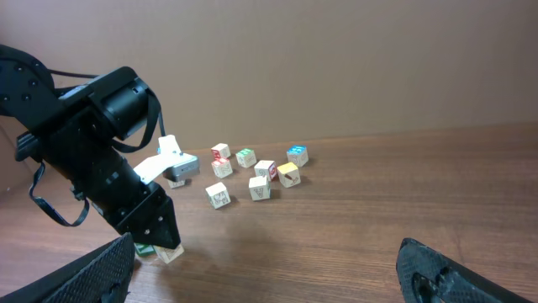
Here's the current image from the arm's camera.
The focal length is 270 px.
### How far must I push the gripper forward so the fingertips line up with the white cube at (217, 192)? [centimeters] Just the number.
31.4

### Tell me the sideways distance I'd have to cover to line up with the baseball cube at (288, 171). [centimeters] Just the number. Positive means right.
3.6

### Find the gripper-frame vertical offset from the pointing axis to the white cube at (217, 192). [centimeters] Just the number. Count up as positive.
-18.1

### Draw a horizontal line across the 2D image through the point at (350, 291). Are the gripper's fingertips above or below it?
above

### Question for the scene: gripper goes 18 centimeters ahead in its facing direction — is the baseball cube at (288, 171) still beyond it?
yes

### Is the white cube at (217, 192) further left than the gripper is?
yes

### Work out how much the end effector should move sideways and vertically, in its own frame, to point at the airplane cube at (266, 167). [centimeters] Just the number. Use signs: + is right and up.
(-0.3, -16.4)

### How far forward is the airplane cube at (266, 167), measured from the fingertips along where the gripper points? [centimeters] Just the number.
37.2

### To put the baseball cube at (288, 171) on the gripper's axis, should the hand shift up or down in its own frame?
down

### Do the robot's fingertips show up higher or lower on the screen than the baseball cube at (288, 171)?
lower

